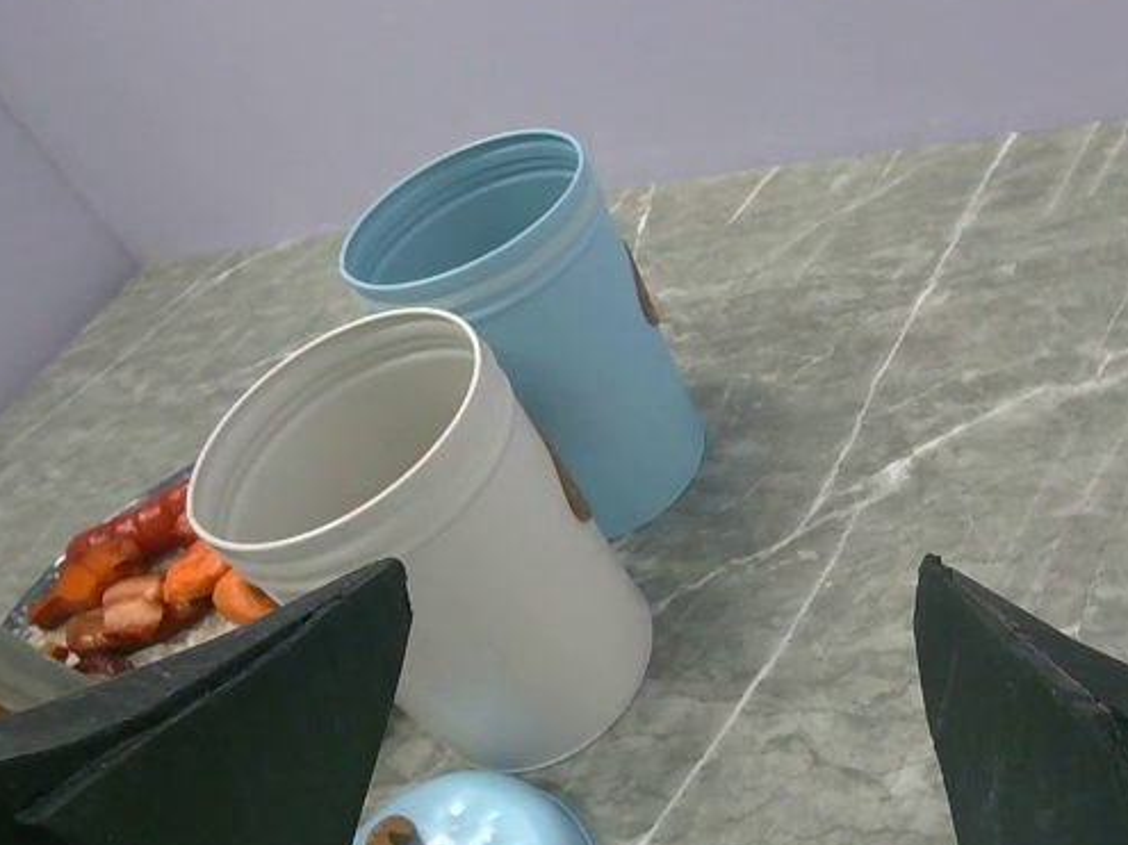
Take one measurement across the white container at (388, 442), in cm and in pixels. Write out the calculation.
Actual span ≈ 18.2 cm
Edge pixels: (269, 372), (630, 697)
Span in the image = √((630 − 269)² + (697 − 372)²) = 486 px
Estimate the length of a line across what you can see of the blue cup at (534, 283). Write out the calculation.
Actual span ≈ 17.8 cm
Edge pixels: (417, 174), (703, 441)
Span in the image = √((703 − 417)² + (441 − 174)²) = 391 px
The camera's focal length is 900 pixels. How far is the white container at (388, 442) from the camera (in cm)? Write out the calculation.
Depth = focal length × actual span ÷ span in the image = 900 × 18.2 ÷ 486 = 33.7 cm
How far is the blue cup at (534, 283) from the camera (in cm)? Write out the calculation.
Depth = focal length × actual span ÷ span in the image = 900 × 17.8 ÷ 391 = 41.0 cm
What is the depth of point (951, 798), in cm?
12.7
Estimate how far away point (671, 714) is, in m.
0.35
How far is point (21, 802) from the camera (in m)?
0.07
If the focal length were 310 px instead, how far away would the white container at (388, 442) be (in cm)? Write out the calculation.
Depth = focal length × actual span ÷ span in the image = 310 × 18.2 ÷ 486 = 11.6 cm
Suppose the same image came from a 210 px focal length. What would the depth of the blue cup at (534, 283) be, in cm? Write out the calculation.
Depth = focal length × actual span ÷ span in the image = 210 × 17.8 ÷ 391 = 9.6 cm
